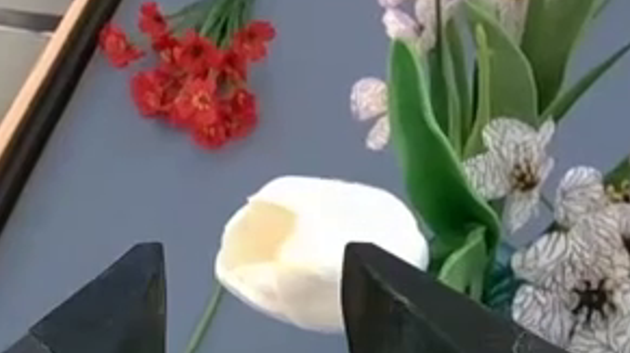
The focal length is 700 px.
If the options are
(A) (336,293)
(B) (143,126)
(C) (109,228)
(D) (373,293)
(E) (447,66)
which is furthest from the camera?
(B) (143,126)

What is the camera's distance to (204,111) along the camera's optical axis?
0.483 m

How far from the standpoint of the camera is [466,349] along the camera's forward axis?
0.075 metres

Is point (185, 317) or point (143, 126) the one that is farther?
point (143, 126)

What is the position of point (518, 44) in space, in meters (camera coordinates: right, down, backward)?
(0.061, -0.041, -0.228)

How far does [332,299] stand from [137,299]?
6.1 cm

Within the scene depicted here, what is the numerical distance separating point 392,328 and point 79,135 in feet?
1.565

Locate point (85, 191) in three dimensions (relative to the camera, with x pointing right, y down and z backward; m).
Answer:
(-0.168, 0.011, -0.493)

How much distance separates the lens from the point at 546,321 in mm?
170

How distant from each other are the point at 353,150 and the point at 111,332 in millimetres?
455

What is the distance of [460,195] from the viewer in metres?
0.195

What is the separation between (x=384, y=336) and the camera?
91mm

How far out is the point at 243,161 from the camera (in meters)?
0.515

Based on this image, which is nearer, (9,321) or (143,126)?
(9,321)

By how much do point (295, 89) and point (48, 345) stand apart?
494 millimetres

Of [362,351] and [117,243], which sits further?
[117,243]

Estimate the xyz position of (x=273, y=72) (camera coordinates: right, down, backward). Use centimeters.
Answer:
(-3.5, -8.4, -56.5)

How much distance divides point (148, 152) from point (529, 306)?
15.36 inches

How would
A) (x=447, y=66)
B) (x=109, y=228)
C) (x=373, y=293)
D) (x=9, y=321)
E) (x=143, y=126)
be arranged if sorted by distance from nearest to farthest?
(x=373, y=293)
(x=447, y=66)
(x=9, y=321)
(x=109, y=228)
(x=143, y=126)

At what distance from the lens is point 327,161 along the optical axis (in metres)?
0.518

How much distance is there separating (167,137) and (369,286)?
447mm

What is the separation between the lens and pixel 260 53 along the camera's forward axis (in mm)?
522

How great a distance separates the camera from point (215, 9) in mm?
579
